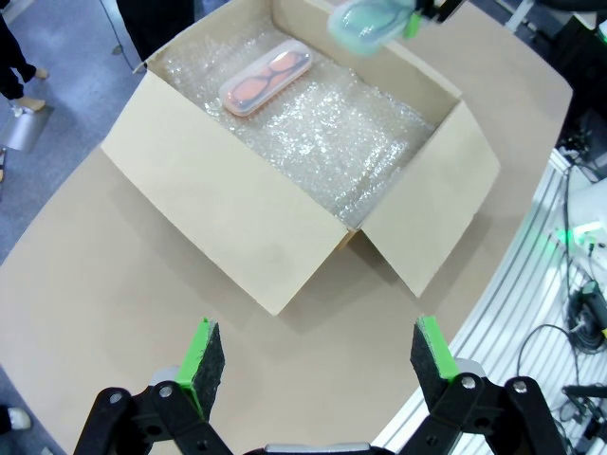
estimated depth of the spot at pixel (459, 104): 404 millimeters.
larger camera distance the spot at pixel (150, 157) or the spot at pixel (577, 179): The spot at pixel (577, 179).
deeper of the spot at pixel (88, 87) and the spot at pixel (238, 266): The spot at pixel (88, 87).
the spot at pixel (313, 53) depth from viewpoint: 519 millimeters.
